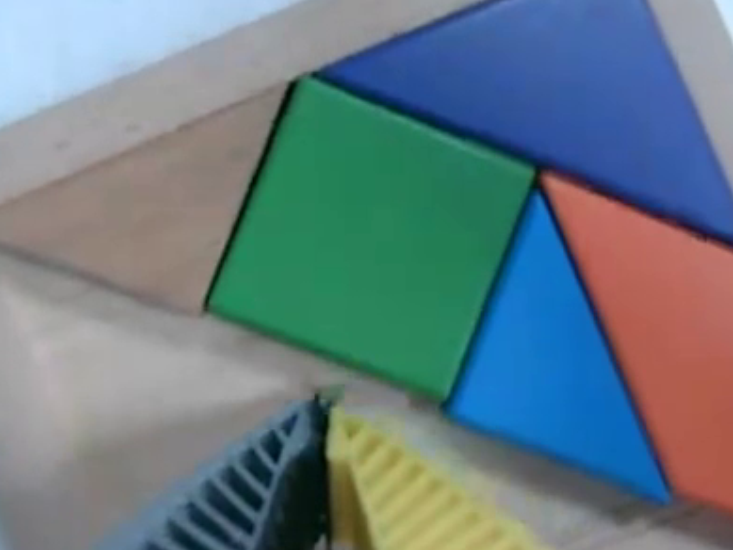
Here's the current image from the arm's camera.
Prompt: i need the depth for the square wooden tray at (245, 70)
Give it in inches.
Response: around 4.8 inches

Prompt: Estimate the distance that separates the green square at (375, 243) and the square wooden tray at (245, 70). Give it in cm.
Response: around 3.1 centimeters

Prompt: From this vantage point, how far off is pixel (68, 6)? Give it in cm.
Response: around 12.7 centimeters

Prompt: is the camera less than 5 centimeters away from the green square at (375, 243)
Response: no

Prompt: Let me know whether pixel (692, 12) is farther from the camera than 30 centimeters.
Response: no

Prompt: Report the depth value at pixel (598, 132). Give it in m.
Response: around 0.120 meters

